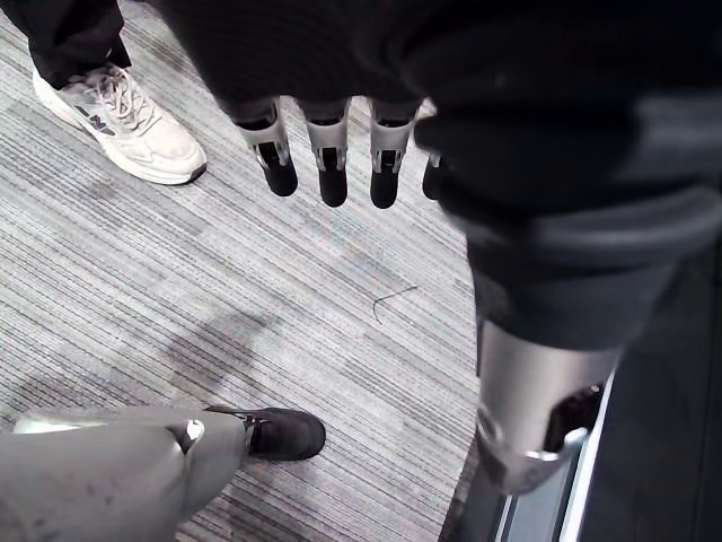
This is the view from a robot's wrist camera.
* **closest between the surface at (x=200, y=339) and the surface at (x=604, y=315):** surface at (x=604, y=315)
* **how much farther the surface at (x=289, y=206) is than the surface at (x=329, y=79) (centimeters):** 53.1
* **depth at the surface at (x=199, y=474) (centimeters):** 22.5
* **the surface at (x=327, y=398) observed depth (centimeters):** 53.7
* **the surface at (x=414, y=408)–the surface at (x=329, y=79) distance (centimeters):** 56.4
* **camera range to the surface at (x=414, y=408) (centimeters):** 57.2
